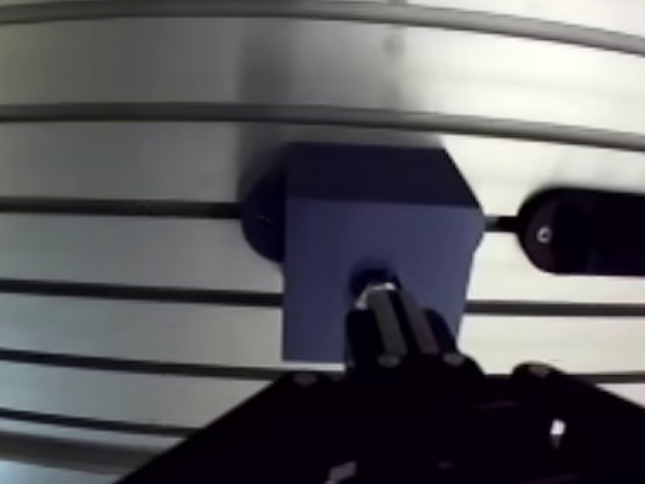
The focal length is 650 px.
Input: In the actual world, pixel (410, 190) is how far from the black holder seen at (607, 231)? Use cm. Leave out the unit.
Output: 12.4
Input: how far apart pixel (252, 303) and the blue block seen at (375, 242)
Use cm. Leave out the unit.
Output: 11.4
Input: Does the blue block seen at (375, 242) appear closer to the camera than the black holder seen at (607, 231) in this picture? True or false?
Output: True
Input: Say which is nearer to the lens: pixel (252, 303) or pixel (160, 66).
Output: pixel (160, 66)
